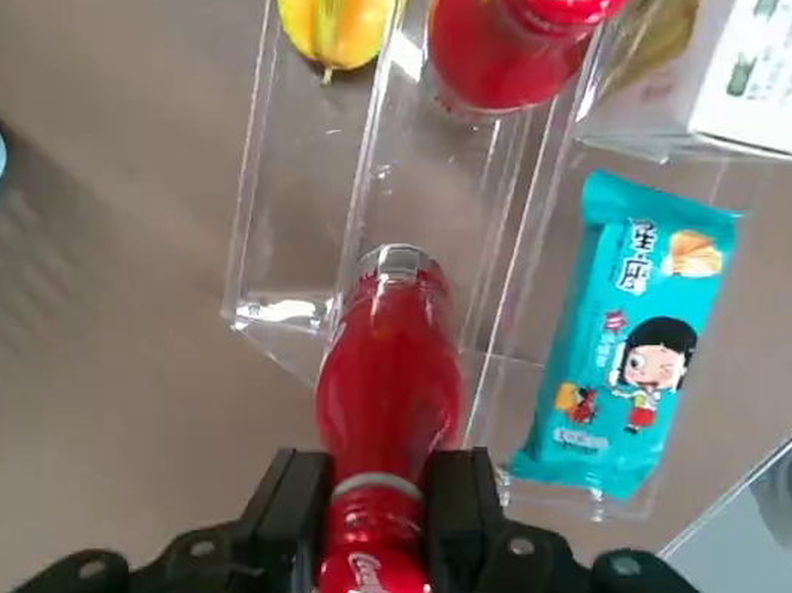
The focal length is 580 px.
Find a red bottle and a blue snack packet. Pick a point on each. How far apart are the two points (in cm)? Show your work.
Red bottle: at (516, 8), depth: about 12.0 cm
Blue snack packet: at (656, 250), depth: about 19.8 cm
Offset across the image: about 7.5 cm
Depth offset = 19.8 - 12.0 = 7.8 cm
Total distance = sqrt(offset across the image^2 + depth offset^2) = sqrt(7.5^2 + 7.8^2) = 10.8 cm
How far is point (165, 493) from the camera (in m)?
0.424
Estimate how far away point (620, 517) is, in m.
0.436
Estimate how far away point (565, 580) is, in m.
0.097
